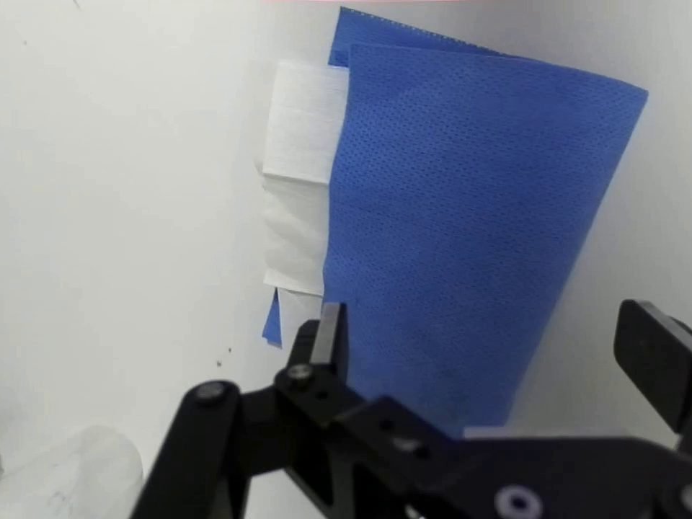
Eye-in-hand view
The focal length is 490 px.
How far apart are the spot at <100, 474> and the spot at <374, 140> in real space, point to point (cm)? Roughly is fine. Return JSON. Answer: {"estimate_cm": 39}
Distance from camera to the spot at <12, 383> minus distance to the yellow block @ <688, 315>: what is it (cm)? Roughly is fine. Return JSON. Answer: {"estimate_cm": null}
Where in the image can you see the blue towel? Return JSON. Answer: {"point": [463, 201]}
